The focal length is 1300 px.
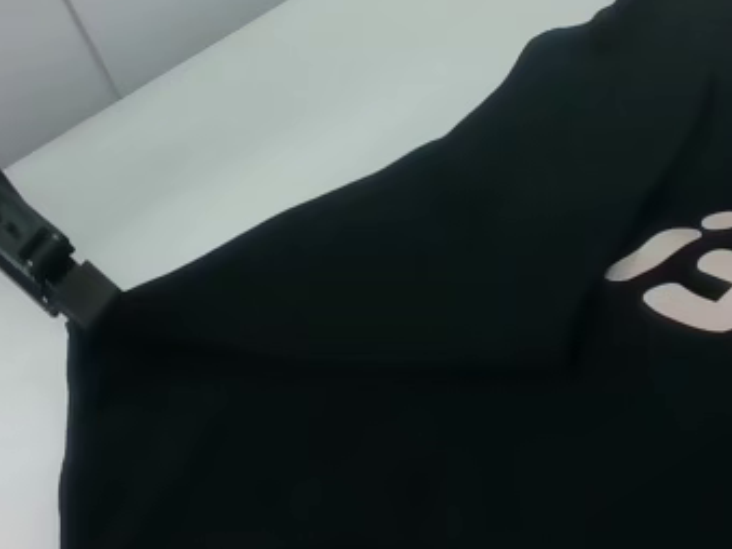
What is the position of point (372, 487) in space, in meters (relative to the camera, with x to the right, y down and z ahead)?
(0.002, 0.065, 0.401)

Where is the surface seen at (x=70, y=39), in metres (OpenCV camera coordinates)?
(-0.193, -0.153, 0.844)

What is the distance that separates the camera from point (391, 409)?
1.408 feet

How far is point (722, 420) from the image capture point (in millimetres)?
370

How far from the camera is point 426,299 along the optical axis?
0.474m

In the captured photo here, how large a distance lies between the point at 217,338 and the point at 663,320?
0.572ft

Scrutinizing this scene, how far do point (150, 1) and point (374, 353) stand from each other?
474 millimetres

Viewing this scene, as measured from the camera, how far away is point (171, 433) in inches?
18.22

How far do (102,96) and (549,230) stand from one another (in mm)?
464

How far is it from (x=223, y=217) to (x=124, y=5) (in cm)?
29.6

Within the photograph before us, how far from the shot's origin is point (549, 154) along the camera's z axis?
52.5cm

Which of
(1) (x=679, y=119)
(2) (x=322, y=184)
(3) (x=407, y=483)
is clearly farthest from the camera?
(2) (x=322, y=184)

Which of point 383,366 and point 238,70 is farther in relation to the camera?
point 238,70

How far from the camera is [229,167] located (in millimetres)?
654

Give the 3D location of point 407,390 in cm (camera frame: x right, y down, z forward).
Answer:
(1.4, 3.8, 43.5)

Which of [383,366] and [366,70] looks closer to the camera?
[383,366]

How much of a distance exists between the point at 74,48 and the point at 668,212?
19.71 inches

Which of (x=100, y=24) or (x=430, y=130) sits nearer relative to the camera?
(x=430, y=130)

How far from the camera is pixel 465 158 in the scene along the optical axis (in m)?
0.549

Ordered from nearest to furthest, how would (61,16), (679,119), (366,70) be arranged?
(679,119) → (366,70) → (61,16)

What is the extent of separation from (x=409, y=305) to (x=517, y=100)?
0.465ft

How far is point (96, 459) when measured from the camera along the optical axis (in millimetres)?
466

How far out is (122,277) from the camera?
0.604 metres
